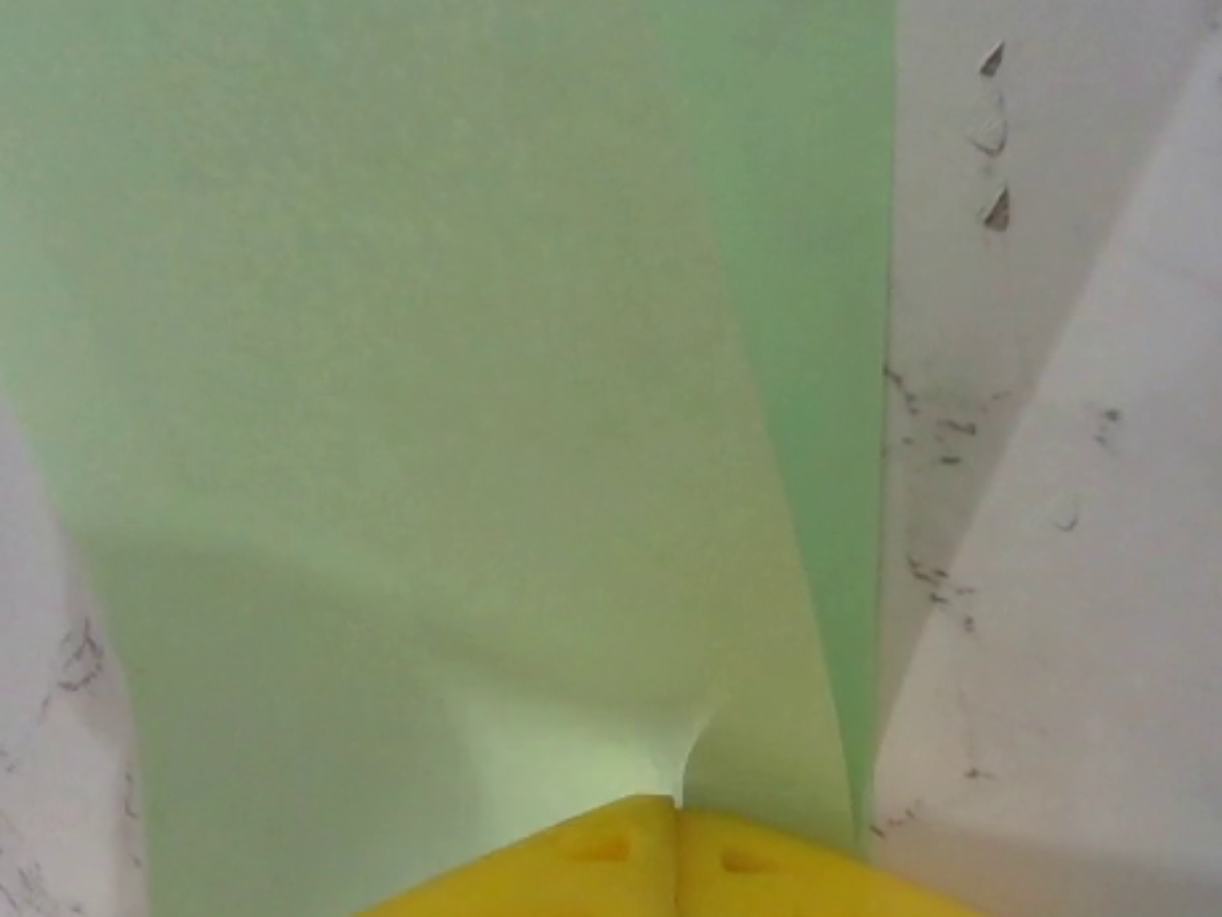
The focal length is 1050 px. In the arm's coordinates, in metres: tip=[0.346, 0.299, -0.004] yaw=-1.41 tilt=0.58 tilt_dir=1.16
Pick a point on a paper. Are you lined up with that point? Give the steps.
Paper: at (272, 118)
Where the gripper would land: (683, 856)
Gap right in the picture ≈ -0.034 m
Gap up in the picture ≈ 0.065 m
Picture right, in the arm's axes = (cos(yaw), sin(yaw)) = (cos(-1.41), sin(-1.41)) = (0.160, -0.987)
Picture up, in the arm's axes = (-sin(yaw), cos(yaw)) = (0.987, 0.160)
Move = gap right × picture right + gap up × picture up = -0.034 × (0.160, -0.987) + 0.065 × (0.987, 0.160) = (0.059, 0.044) m
Target = tip + move = (0.346, 0.299) + (0.059, 0.044) = (0.405, 0.343) m
Length of the move = √(0.059² + 0.044²) = 0.074 m
Lined up (within 0.02 m)? 0.074 ≥ 0.02, so no
